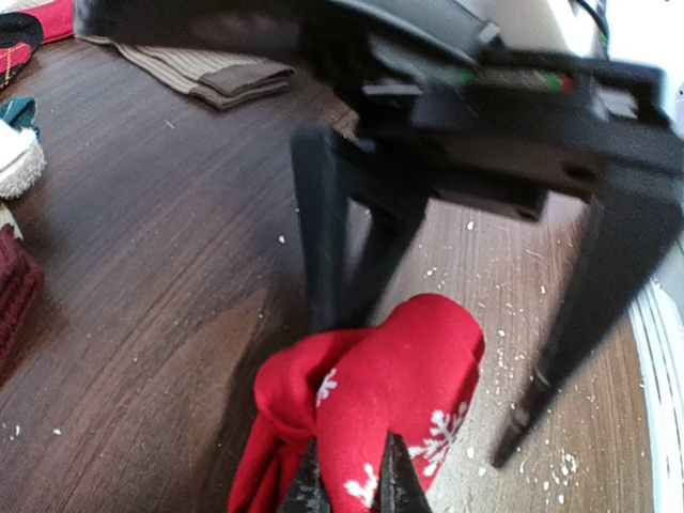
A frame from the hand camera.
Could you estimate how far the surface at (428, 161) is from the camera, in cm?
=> approximately 12.3 centimetres
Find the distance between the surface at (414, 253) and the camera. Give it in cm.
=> approximately 18.3 centimetres
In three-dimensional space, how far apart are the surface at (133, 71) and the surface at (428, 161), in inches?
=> approximately 8.5 inches
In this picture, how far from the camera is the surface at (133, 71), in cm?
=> approximately 19.3 centimetres
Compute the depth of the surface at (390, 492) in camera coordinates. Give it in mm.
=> approximately 65 millimetres
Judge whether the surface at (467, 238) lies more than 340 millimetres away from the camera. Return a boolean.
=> false
